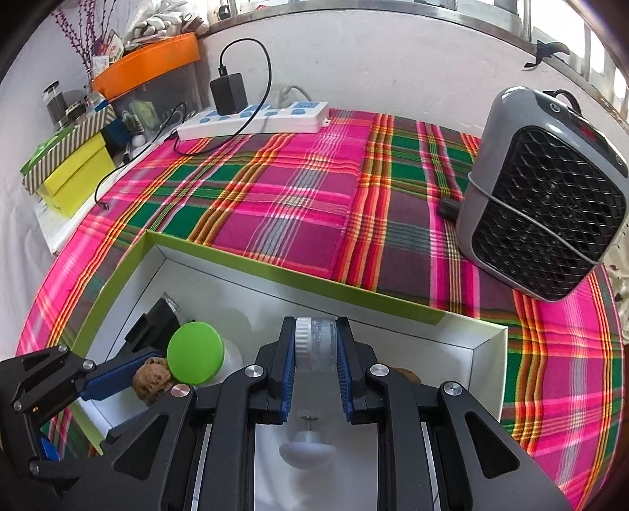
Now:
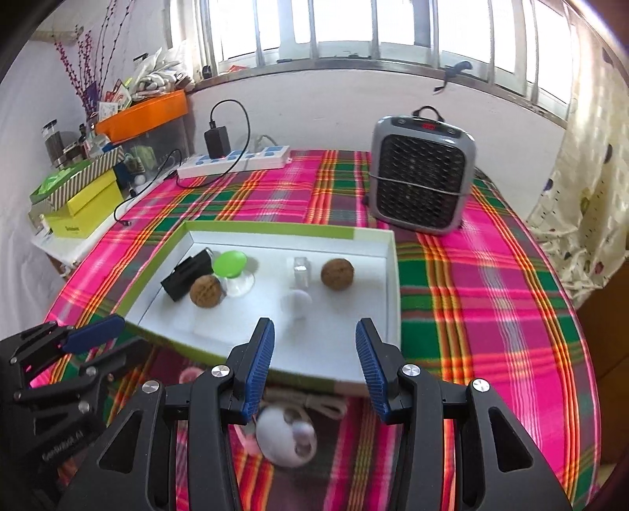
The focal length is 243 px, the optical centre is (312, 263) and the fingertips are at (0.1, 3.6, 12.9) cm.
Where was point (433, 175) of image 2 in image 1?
[574, 224]
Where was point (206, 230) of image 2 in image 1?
[179, 250]
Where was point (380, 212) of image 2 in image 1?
[475, 253]
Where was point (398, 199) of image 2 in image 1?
[515, 244]
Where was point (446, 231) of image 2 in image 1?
[554, 303]
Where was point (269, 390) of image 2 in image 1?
out of view
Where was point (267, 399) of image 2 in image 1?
out of view
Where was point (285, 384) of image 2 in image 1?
out of view
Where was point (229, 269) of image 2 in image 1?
[193, 370]
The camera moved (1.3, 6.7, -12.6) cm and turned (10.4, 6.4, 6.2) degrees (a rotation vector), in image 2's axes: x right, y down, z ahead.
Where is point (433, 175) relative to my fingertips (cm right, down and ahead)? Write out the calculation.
Same point in image 1: (574, 224)
Lens distortion: too large to triangulate
Depth ~ 21.5 cm
Right of the camera ~ 12.4 cm
Down from the camera ~ -9.1 cm
From the fingertips = (right, down, depth) - fingertips = (12.4, -9.1, 21.5) - (0.1, 3.6, 12.9) = (12.3, -12.7, 8.6) cm
Between the fingers? no
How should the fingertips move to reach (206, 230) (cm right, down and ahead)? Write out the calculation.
Same point in image 1: (179, 250)
Lens distortion: large, but it mostly cancels out here
Corrected for the turn = (179, 250) rotated by (-10.4, -6.4, -6.2) degrees = (141, 312)
Disparity in y = 312 - 230 = 82 px
Pixels from centre = 312 - 263 = 49 px
Depth = (focal length * move down - pixels from centre * move ahead) / disparity = (243 * 6.7 - 49 * (-12.6)) / 82 = (1628.1 - (-617.4)) / 82 = 2245.5 / 82 = 27.4 cm
Right of the camera ~ -12.9 cm
Down from the camera ~ -4.0 cm
From the fingertips = (right, down, depth) - fingertips = (-12.9, -4.0, 27.4) - (0.1, 3.6, 12.9) = (-13.0, -7.6, 14.5) cm
Between the fingers? no
